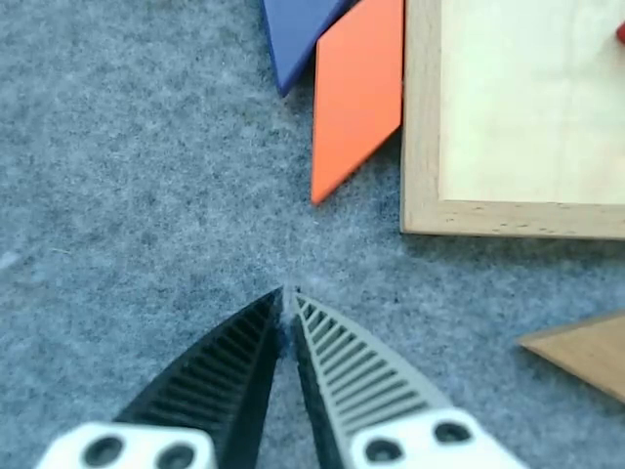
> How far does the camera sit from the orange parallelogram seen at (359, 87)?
Around 0.124 metres
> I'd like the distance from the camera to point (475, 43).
Around 0.130 metres
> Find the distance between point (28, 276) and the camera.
Around 0.135 metres
